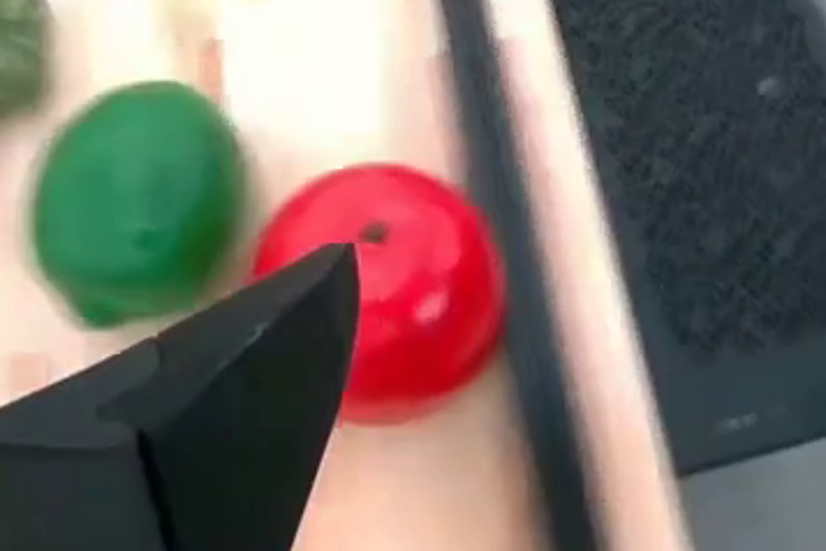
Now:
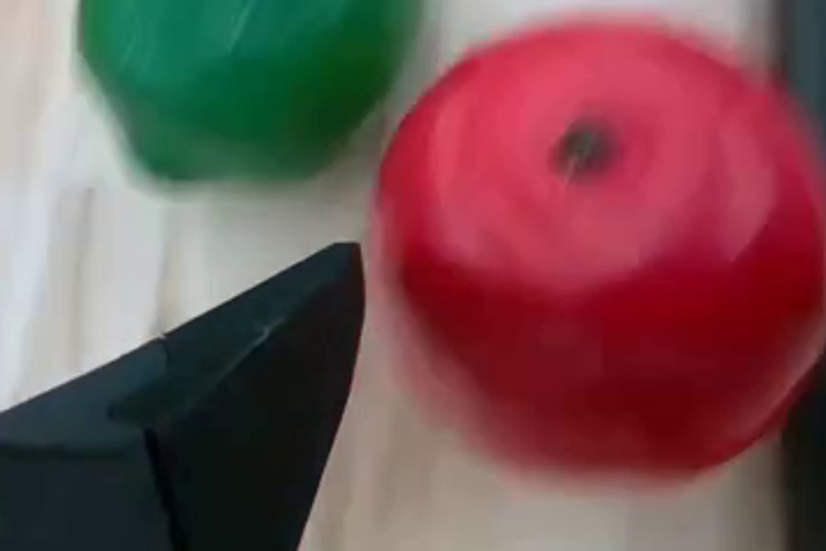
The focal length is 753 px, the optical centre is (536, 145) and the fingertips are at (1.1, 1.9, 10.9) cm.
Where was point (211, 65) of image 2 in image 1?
[121, 246]
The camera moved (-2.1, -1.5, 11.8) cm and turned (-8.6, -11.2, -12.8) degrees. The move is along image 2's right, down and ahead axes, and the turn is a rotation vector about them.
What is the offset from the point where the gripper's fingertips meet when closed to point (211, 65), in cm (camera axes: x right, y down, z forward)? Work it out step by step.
Same point in image 1: (121, 246)
Lens distortion: small
Without the rotation = (121, 246) rotated by (8.6, 11.2, 12.8) degrees = (297, 58)
Shift in x = 297 - 211 = 86 px
Pixels from centre = 297 - 536 = -239 px
Depth = (focal length * move right - pixels from centre * move ahead) / shift = (753 * (-2.1) - (-239) * 11.8) / 86 = (-1581.3 - (-2820.2)) / 86 = 1238.9 / 86 = 14.4 cm
Right of the camera = (x - centre x) * depth / focal length = (211 - 536) * 14.4 / 753 = -6.2 cm
Down from the camera = (y - centre y) * depth / focal length = (65 - 145) * 14.4 / 753 = -1.5 cm
Offset = (right, down, depth) - fingertips = (-6.2, -1.5, 14.4) - (1.1, 1.9, 10.9) = (-7.3, -3.4, 3.5) cm
Would the fingertips close on that exact spot? no
